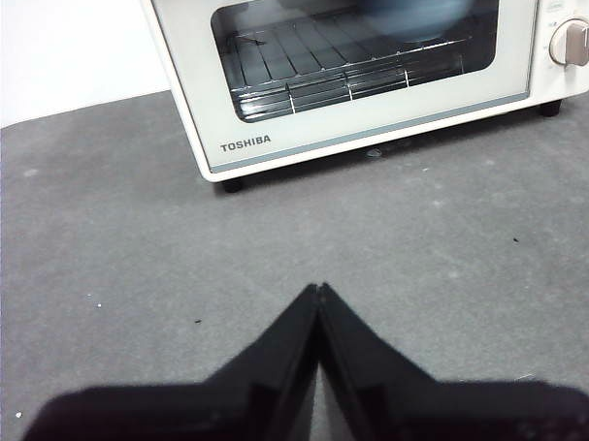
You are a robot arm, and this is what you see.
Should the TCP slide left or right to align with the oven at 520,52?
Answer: right
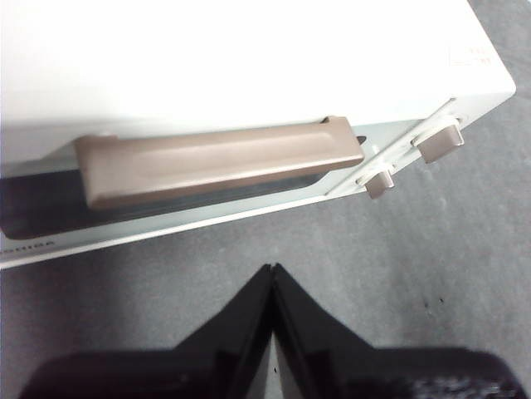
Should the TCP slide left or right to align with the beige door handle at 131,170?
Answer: left
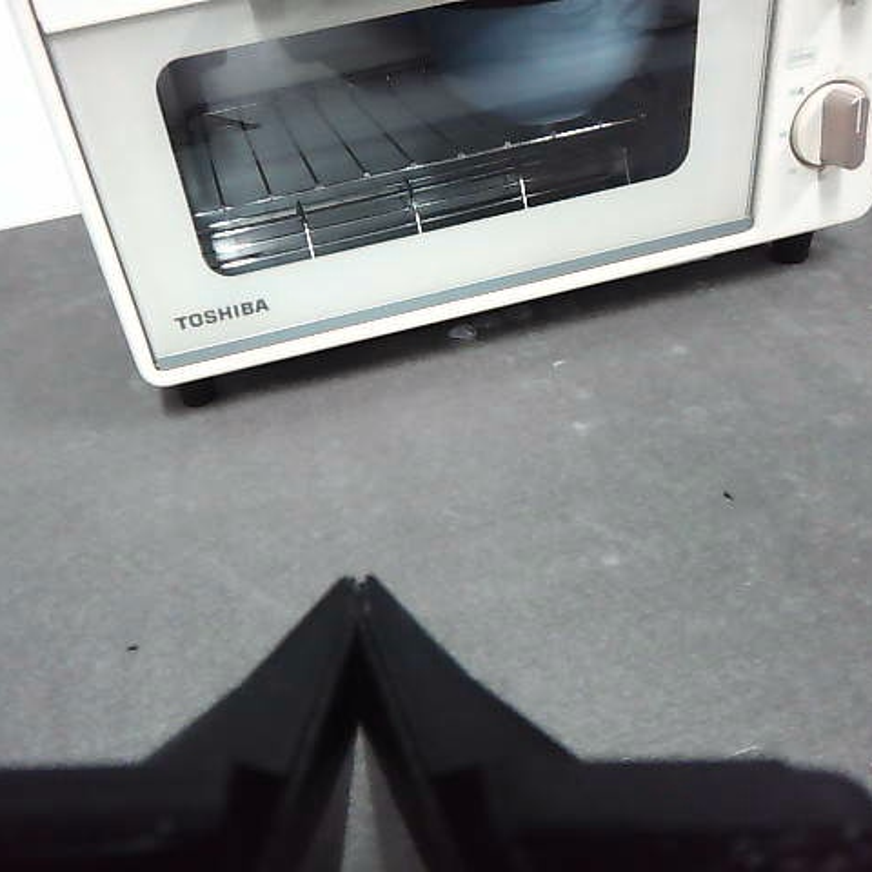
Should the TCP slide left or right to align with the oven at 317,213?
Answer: left
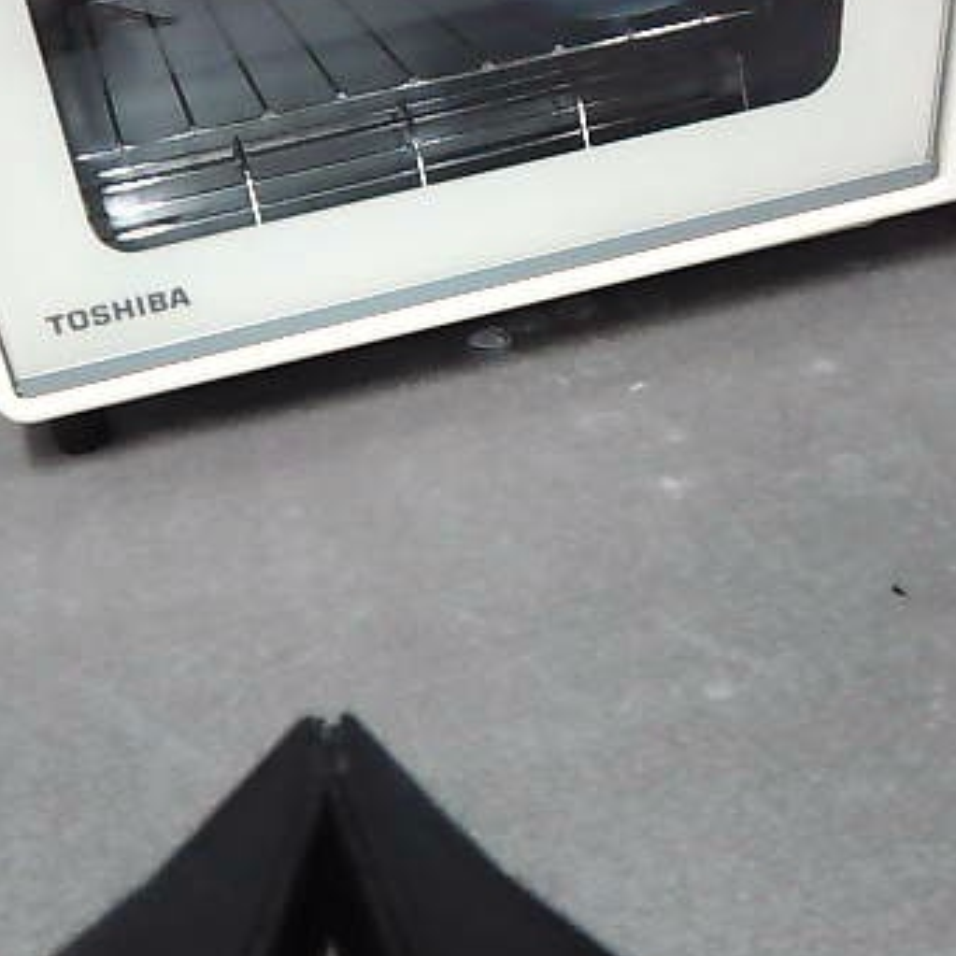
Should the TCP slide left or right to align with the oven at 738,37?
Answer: right
